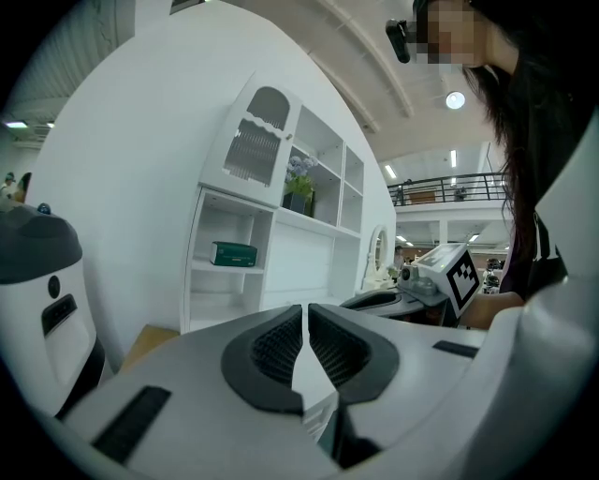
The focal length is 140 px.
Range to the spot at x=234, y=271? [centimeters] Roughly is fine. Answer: Roughly 46 cm
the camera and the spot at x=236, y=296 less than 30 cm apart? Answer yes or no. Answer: No
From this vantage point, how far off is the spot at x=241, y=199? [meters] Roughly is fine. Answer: Roughly 0.47 m
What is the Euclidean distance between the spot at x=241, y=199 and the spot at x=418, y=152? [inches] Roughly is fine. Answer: Roughly 229 in
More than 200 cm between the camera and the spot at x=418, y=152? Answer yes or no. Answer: Yes
